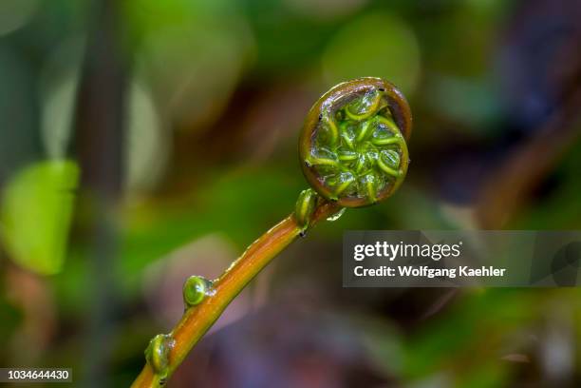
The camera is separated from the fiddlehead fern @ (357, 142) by 23.2 centimeters.
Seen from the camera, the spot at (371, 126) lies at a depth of 23.1 centimeters.
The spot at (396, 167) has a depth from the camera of 22.9 centimeters.
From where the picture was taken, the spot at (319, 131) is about 22.4 centimeters away.
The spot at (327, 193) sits 22.5 centimeters from the camera.
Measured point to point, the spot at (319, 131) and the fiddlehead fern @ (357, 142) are 1.1 centimeters apart.
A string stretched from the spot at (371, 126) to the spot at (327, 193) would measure 1.7 centimeters.
